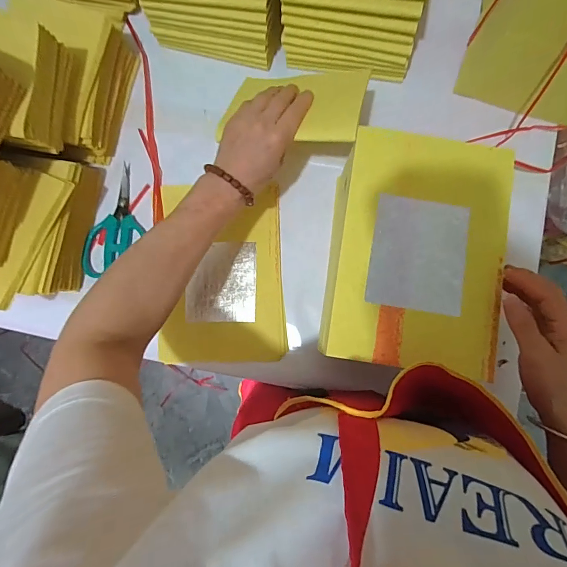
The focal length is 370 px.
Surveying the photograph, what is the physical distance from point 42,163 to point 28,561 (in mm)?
433

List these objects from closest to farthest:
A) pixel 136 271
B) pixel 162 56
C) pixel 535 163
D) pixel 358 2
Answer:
pixel 136 271 < pixel 358 2 < pixel 535 163 < pixel 162 56

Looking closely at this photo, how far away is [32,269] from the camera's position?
435 mm

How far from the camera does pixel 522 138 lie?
472 mm

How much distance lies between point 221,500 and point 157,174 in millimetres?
430

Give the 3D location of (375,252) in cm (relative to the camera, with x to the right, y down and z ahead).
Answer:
(8.9, -3.1, 34.6)

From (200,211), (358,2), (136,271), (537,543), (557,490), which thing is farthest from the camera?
(358,2)

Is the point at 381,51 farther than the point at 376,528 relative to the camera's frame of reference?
Yes

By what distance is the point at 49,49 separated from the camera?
40.1cm

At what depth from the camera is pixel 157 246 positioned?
1.101 feet

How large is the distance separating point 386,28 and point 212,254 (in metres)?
0.34

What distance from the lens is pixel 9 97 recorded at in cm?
37.2

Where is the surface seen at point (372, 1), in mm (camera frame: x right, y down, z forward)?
(101, -318, 400)

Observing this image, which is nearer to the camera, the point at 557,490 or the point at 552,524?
the point at 552,524

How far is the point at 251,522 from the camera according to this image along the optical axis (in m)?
0.18

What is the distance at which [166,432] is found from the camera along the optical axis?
4.458 ft

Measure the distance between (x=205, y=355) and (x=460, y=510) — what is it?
33.8cm

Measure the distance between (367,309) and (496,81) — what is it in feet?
1.13

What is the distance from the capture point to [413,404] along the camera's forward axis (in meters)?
0.32

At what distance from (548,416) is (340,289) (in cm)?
20.7

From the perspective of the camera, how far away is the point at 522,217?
0.47 meters

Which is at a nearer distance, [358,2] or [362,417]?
[362,417]

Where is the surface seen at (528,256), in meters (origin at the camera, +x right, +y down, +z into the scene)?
(0.320, -0.036, 0.459)
